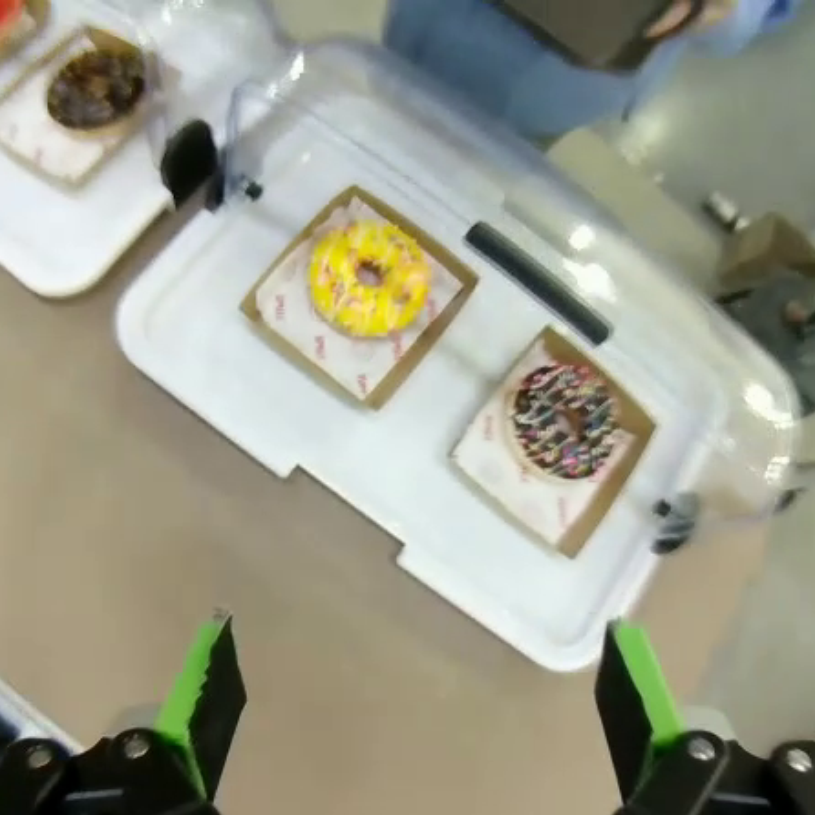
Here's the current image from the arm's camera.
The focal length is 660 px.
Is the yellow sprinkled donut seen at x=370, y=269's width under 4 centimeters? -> nope
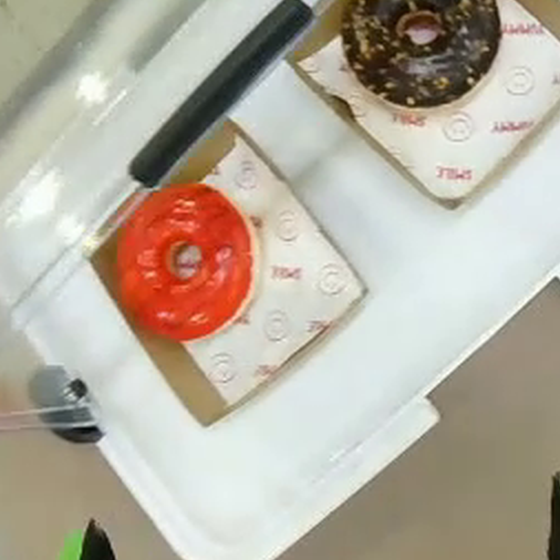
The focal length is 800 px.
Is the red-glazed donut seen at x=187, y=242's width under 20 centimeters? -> yep
